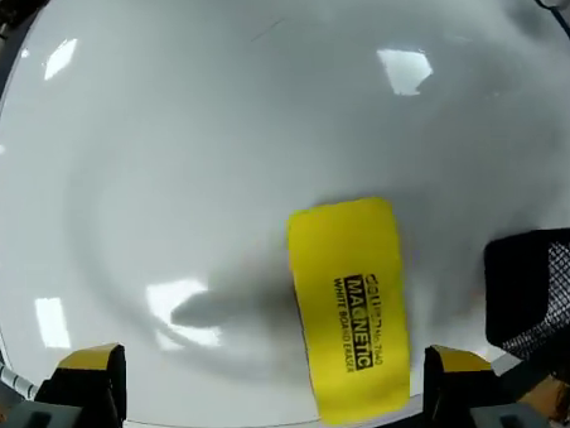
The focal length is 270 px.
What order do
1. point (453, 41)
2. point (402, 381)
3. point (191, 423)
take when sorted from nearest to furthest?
point (402, 381)
point (191, 423)
point (453, 41)

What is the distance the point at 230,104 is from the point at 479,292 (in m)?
0.195

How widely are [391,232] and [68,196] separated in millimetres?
208

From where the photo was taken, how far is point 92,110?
0.503 ft

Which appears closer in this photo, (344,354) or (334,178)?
(344,354)

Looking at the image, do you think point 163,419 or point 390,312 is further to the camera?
point 163,419

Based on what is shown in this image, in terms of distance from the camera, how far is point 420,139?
14.3 cm

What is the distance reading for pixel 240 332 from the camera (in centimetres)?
13.4

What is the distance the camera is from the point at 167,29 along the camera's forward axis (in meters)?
0.159

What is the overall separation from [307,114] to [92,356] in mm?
159

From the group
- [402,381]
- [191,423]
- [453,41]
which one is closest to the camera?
[402,381]

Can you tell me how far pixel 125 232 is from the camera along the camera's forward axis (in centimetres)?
14.2

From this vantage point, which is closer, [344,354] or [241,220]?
[344,354]

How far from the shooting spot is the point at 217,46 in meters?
0.154

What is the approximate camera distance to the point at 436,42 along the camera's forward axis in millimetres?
152

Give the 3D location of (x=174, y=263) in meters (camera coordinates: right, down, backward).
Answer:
(-0.062, 0.027, -0.139)

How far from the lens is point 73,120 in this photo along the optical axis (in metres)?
0.154

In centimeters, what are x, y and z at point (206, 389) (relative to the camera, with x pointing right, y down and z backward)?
(-4.7, 10.5, -13.0)

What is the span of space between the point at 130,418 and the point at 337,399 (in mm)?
154

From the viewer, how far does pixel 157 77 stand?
0.153m

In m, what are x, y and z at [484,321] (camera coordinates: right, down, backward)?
(0.134, 0.067, -0.129)

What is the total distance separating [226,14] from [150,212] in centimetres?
15.7

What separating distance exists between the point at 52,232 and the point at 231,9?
0.219 meters
